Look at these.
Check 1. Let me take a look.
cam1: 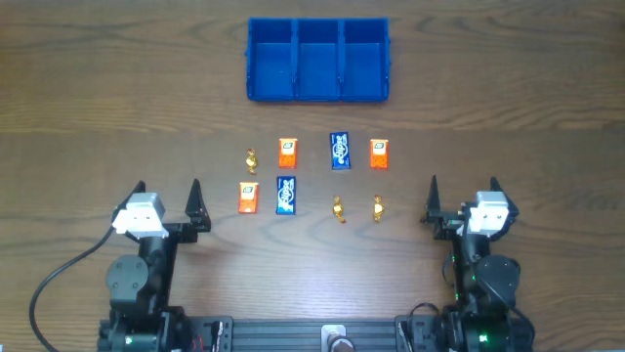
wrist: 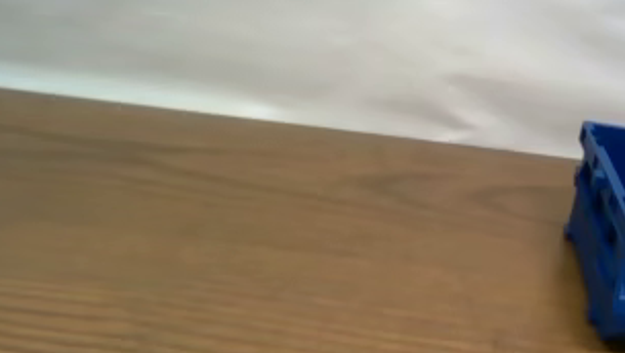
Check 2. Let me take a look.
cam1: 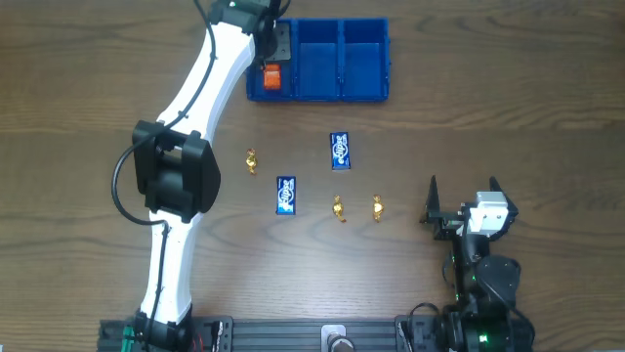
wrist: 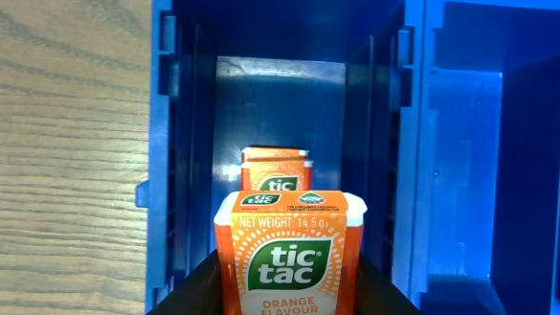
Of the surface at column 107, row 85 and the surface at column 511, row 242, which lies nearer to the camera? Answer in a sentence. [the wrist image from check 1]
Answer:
That would be the surface at column 511, row 242.
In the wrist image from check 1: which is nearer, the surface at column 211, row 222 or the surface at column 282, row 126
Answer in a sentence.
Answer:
The surface at column 211, row 222 is closer to the camera.
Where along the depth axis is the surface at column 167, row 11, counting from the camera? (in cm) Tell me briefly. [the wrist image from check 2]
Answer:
Approximately 10.7 cm.
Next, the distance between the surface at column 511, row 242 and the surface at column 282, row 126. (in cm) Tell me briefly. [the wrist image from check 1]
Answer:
24.9 cm or so.
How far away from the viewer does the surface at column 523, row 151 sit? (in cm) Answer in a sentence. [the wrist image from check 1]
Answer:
The depth is 58.3 cm.
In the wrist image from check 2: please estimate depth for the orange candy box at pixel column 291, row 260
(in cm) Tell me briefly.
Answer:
7.8 cm or so.
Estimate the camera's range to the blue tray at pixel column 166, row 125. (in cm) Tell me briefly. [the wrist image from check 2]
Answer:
Looks like 10.7 cm.
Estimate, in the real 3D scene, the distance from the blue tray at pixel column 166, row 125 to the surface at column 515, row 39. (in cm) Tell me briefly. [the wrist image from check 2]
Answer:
About 16.3 cm.
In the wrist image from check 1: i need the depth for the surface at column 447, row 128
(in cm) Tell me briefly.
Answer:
Close to 58.9 cm.
